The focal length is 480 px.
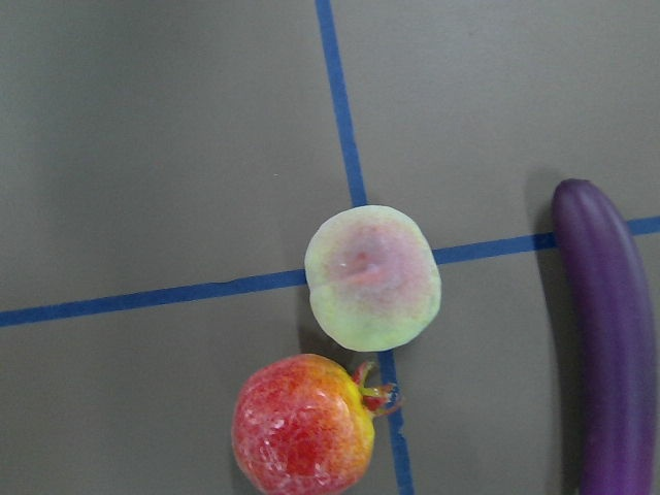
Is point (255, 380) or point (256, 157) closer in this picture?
point (255, 380)

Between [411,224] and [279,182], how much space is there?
3.87 inches

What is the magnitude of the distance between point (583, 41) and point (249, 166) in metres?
0.227

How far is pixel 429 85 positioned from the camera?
30.6 cm

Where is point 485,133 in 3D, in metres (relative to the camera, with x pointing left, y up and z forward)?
(-0.098, 0.071, 0.302)

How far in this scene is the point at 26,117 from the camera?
325mm

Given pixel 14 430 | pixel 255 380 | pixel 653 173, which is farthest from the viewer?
pixel 14 430

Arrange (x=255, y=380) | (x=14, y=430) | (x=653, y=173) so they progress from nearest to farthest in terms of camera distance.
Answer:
(x=255, y=380), (x=653, y=173), (x=14, y=430)

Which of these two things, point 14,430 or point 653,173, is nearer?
point 653,173

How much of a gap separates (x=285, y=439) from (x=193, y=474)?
0.370 feet

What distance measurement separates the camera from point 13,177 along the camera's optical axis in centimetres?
32.4

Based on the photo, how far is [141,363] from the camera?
1.025 ft

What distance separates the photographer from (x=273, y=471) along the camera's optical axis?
0.769 ft

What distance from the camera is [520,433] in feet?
0.962

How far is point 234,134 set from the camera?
0.314m

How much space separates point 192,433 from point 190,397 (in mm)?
23

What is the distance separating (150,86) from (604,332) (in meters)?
0.319

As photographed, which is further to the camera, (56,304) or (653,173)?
(56,304)

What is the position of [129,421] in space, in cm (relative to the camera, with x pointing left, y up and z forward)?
(13.2, -11.5, 31.2)

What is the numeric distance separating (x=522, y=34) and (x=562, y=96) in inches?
1.86

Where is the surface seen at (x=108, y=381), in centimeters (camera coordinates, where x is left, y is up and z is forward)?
(14.6, -8.9, 31.4)

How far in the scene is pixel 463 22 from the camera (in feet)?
1.004

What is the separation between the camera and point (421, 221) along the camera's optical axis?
30.3cm
